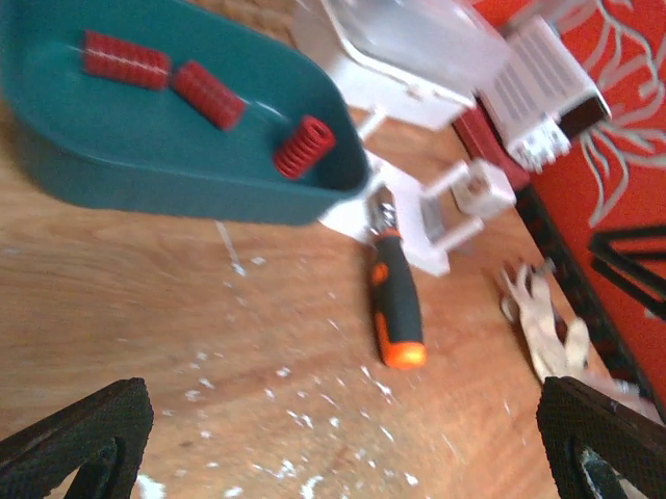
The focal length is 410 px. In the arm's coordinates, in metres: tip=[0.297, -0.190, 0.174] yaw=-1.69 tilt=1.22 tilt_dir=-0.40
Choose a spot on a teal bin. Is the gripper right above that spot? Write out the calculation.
Teal bin: at (100, 168)
Where the gripper would land: (151, 489)
Gap right in the picture ≈ -0.079 m
Gap up in the picture ≈ 0.130 m
Picture right, in the arm's axes = (cos(yaw), sin(yaw)) = (cos(-1.69), sin(-1.69)) = (-0.119, -0.993)
Picture up, in the arm's axes = (-sin(yaw), cos(yaw)) = (0.993, -0.119)
Move = gap right × picture right + gap up × picture up = -0.079 × (-0.119, -0.993) + 0.130 × (0.993, -0.119) = (0.138, 0.063) m
Target = tip + move = (0.297, -0.190) + (0.138, 0.063) = (0.435, -0.127) m
Length of the move = √(0.138² + 0.063²) = 0.152 m
Lined up (within 0.02 m)? 0.152 ≥ 0.02, so no
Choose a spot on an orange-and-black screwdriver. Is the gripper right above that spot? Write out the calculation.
Orange-and-black screwdriver: at (396, 309)
Where the gripper would land: (151, 489)
Gap right in the picture ≈ 0.145 m
Gap up in the picture ≈ 0.137 m
Picture right, in the arm's axes = (cos(yaw), sin(yaw)) = (cos(-1.69), sin(-1.69)) = (-0.119, -0.993)
Picture up, in the arm's axes = (-sin(yaw), cos(yaw)) = (0.993, -0.119)
Move = gap right × picture right + gap up × picture up = 0.145 × (-0.119, -0.993) + 0.137 × (0.993, -0.119) = (0.119, -0.160) m
Target = tip + move = (0.297, -0.190) + (0.119, -0.160) = (0.416, -0.350) m
Length of the move = √(0.119² + (-0.160)²) = 0.199 m
Lined up (within 0.02 m)? 0.199 ≥ 0.02, so no
